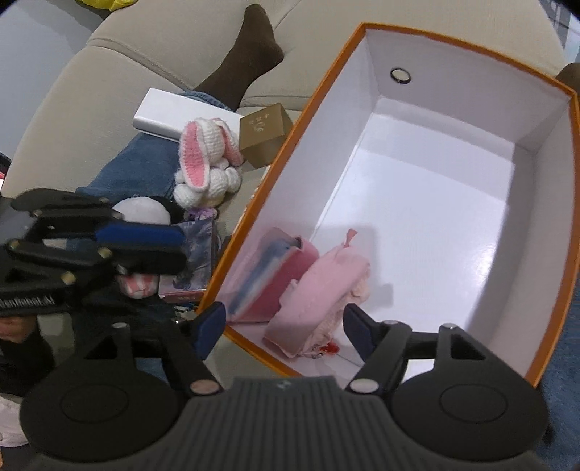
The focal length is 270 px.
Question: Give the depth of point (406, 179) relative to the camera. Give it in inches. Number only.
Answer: 9.7

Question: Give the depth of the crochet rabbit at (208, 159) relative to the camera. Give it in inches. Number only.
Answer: 11.3

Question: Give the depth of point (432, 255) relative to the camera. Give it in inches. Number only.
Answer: 8.7

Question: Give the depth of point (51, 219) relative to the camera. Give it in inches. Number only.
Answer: 5.1

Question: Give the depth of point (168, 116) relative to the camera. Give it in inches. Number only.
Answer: 11.7

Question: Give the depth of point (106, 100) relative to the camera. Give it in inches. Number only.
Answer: 13.1

